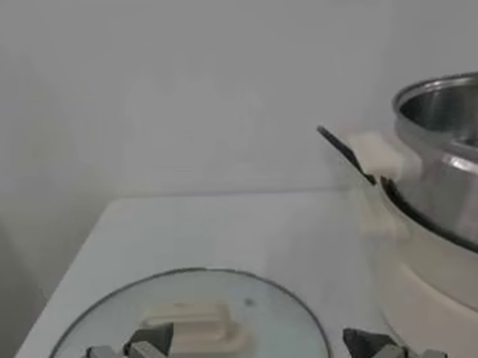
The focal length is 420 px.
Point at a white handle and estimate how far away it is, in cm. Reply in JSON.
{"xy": [387, 159], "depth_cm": 35.3}
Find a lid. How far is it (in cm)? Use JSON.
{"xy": [288, 348], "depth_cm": 43.6}
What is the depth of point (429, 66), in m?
0.612
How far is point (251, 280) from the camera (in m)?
0.527
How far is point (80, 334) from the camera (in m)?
0.459
